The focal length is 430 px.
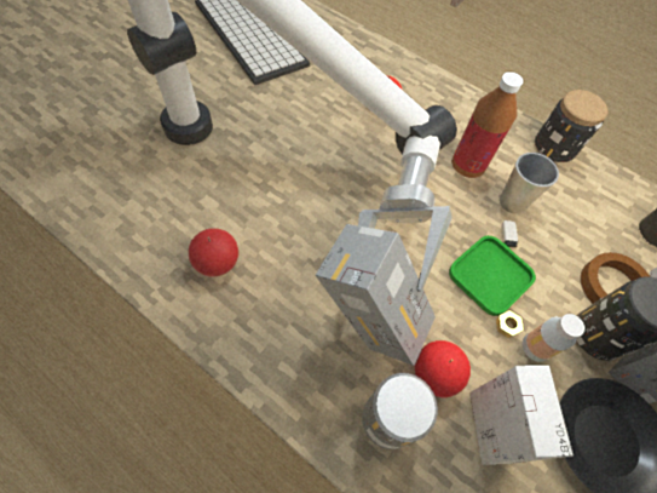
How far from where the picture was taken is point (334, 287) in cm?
47.2

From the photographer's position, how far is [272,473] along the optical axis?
1169 mm

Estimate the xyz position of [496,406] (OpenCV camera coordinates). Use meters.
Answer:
(0.204, 0.193, 0.523)

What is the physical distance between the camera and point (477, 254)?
2.346ft

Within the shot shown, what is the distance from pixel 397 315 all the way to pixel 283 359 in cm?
20.5

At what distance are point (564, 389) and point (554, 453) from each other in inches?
8.41

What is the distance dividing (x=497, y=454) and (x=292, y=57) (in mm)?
802

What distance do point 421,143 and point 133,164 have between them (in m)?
0.497

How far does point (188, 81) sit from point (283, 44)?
29.8 cm

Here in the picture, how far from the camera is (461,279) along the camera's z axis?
69.2 cm

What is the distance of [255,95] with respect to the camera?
86.9 centimetres

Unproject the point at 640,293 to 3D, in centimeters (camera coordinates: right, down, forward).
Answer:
(39.9, 6.0, 54.6)

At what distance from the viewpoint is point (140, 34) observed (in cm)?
61.7

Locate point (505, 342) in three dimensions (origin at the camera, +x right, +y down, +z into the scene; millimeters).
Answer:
(265, 144, 648)

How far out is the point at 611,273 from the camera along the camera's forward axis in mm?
716

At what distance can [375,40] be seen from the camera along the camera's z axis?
3.202ft

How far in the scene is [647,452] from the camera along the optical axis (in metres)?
0.576
